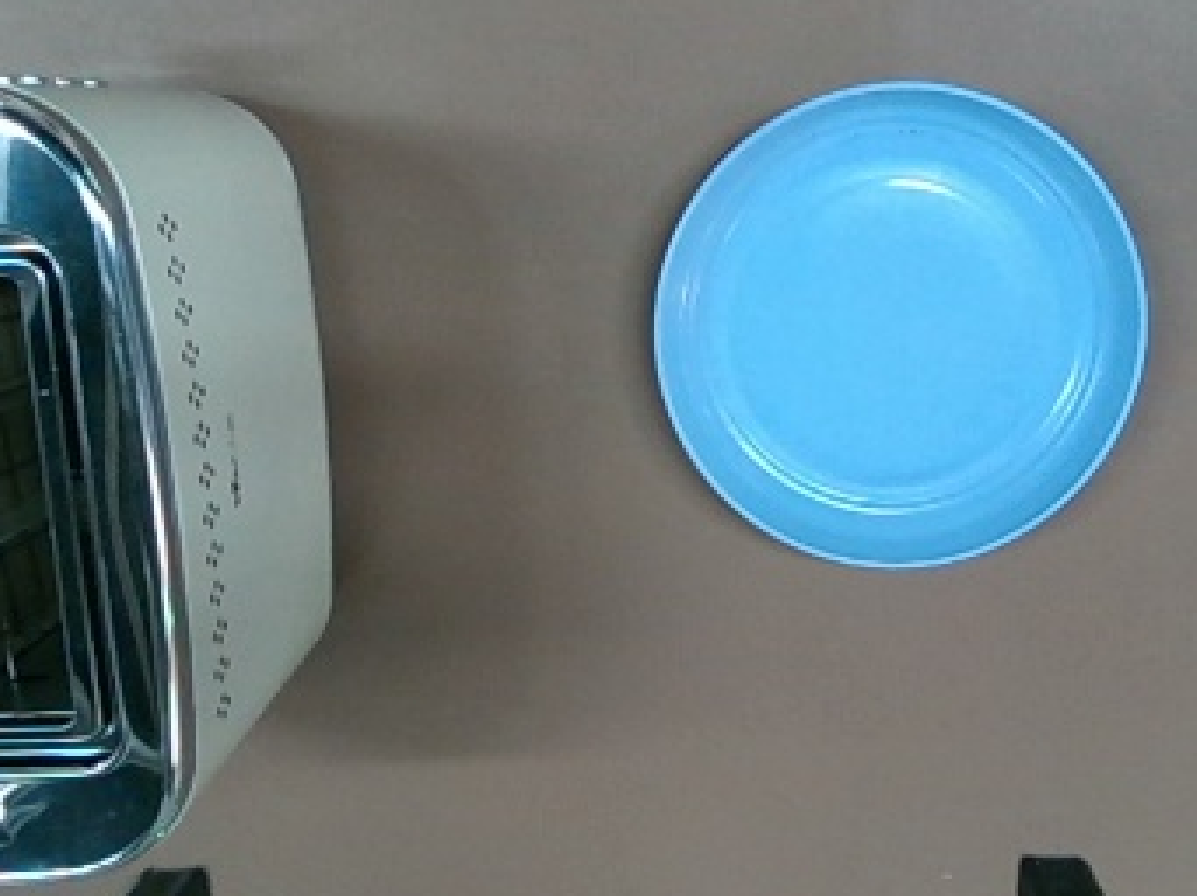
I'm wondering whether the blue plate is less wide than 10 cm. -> no
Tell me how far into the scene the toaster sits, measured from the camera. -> 38.6 cm
